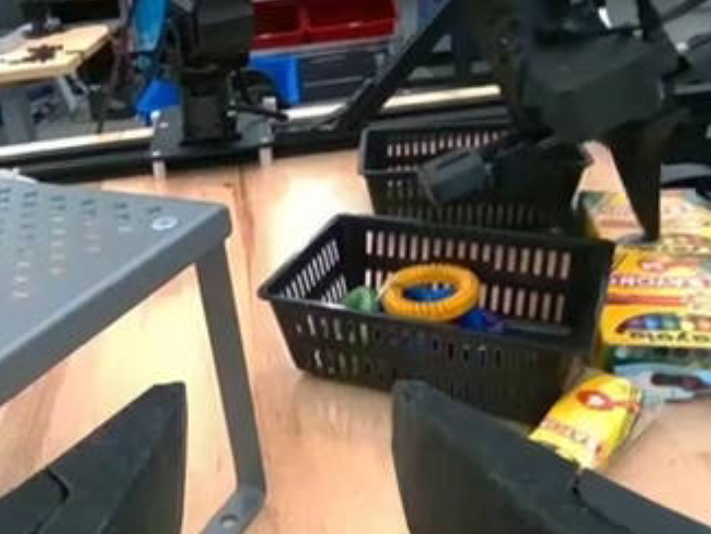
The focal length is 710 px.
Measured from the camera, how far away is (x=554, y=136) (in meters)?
0.429

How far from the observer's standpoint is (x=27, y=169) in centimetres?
70.5

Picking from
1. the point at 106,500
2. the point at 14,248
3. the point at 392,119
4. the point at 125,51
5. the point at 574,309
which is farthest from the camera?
the point at 125,51

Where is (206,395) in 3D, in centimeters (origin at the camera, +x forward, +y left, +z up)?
(37.6, 8.1, -7.0)

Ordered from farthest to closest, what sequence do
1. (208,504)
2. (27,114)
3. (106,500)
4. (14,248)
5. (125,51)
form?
(125,51), (27,114), (208,504), (14,248), (106,500)

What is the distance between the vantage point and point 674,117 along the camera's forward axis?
42.8cm

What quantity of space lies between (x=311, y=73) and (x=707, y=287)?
12.156 ft

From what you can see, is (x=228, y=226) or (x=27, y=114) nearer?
(x=228, y=226)

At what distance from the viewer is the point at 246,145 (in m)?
0.707

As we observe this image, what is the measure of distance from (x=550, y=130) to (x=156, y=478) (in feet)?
1.248

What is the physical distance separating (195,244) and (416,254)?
221mm

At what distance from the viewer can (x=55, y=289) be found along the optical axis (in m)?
0.197

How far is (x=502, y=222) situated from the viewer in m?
0.531

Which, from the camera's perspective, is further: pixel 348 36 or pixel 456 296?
pixel 348 36

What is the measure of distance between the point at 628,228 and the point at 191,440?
0.982 feet

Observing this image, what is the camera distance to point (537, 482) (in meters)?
0.075

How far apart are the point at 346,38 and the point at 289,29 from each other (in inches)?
12.17

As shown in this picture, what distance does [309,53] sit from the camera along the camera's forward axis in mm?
3864

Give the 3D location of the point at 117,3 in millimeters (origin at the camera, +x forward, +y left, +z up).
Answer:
(3379, 1174, 1301)

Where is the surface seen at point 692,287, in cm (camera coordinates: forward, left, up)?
(40.8, -17.4, -1.2)

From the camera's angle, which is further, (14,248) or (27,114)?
(27,114)

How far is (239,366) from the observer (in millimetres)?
275

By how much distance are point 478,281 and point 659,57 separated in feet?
0.437
